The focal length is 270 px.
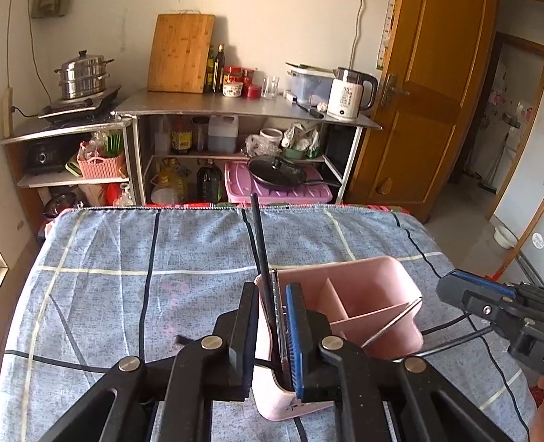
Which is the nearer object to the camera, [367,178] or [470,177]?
[367,178]

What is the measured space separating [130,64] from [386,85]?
134.3cm

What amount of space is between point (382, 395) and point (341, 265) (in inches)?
7.02

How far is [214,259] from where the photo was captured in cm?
40.2

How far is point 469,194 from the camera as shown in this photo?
8.605 feet

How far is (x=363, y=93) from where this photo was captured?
1.107 meters

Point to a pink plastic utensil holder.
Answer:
(349, 300)

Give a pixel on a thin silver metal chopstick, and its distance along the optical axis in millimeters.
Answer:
(393, 322), 227 millimeters

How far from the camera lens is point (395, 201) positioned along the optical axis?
1662 mm

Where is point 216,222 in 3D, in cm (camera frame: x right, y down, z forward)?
(-9.8, 0.4, 47.0)

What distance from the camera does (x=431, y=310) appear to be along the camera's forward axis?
0.366m

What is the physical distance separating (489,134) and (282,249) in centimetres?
366.5

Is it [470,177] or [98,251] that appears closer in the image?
[98,251]

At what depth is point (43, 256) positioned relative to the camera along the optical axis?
33.2 centimetres

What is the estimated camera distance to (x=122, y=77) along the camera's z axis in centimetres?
116.1

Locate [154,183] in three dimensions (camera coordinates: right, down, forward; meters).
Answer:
(-0.615, -0.197, 1.319)

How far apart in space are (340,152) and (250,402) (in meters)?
1.367

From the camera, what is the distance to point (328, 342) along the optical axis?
0.079 metres

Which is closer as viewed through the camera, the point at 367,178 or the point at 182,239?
the point at 182,239
